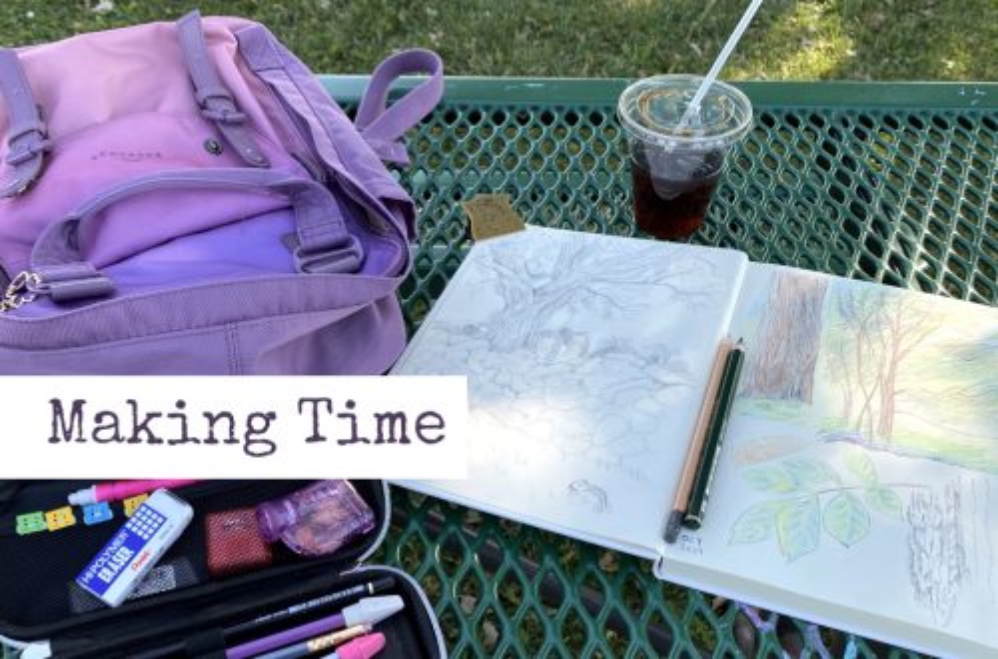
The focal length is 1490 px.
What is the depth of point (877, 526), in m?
0.891
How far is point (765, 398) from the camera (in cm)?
96.2
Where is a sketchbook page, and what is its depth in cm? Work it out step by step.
Location: (577, 376)
Opposite edges: (533, 524), (621, 240)
Size in pixels = sqrt((621 - 533)^2 + (524 - 240)^2) = 297 px
True size ≈ 19.9 cm
Depth = focal length * true size / size in pixels = 1490 * 19.9 / 297 = 99.8 cm
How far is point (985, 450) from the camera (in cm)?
92.7
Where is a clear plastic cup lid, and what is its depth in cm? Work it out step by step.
Location: (669, 106)
Opposite edges: (617, 106), (751, 118)
Size in pixels = sqrt((751 - 617)^2 + (118 - 106)^2) = 135 px
True size ≈ 9.8 cm
Depth = focal length * true size / size in pixels = 1490 * 9.8 / 135 = 108.2 cm
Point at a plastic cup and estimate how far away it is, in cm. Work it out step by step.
Location: (679, 148)
Opposite edges: (661, 236), (693, 76)
Size in pixels = sqrt((693 - 661)^2 + (236 - 76)^2) = 163 px
True size ≈ 11.8 cm
Depth = focal length * true size / size in pixels = 1490 * 11.8 / 163 = 107.9 cm
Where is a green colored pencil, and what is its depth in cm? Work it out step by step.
Location: (715, 438)
Opposite edges: (691, 528), (739, 340)
Size in pixels = sqrt((739 - 691)^2 + (528 - 340)^2) = 194 px
True size ≈ 11.9 cm
Depth = focal length * true size / size in pixels = 1490 * 11.9 / 194 = 91.4 cm
